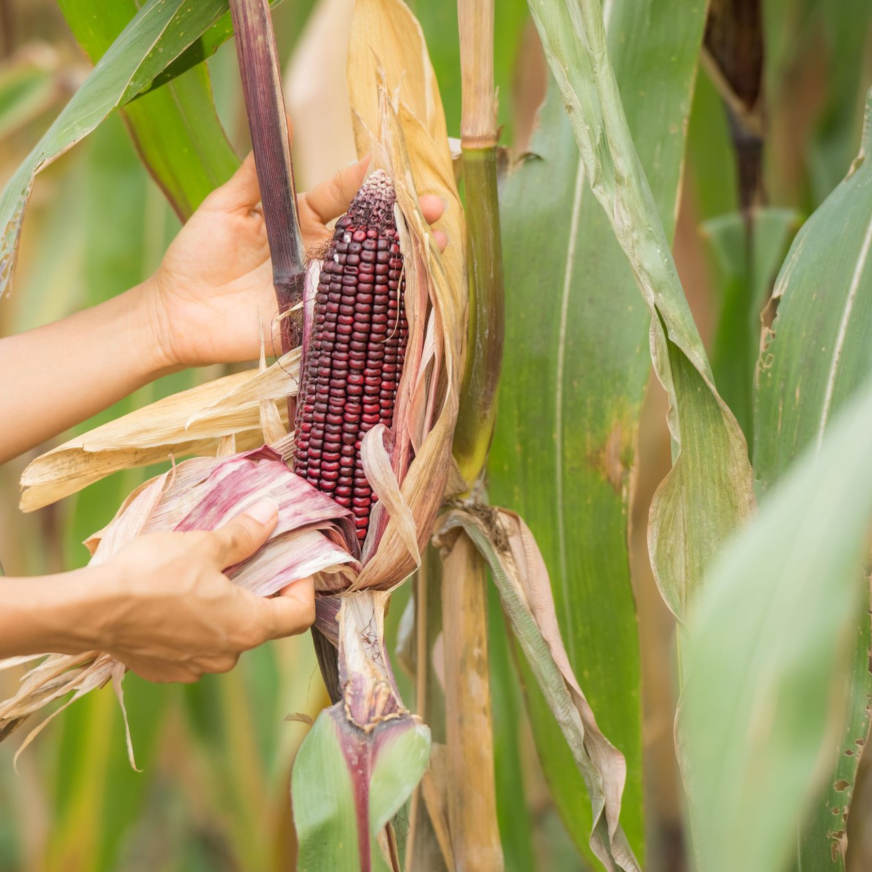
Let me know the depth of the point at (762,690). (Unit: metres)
Around 0.406 m.

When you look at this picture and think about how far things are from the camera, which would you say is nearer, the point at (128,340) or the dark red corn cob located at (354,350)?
The closer one is the dark red corn cob located at (354,350).

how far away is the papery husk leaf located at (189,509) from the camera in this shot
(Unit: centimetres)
Its depth is about 67.7 cm.

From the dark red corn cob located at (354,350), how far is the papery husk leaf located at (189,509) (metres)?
Roughly 0.116 m in a straight line.

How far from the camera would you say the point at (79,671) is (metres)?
I'd estimate 0.674 m.

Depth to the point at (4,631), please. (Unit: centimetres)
The depth is 55.5 cm.

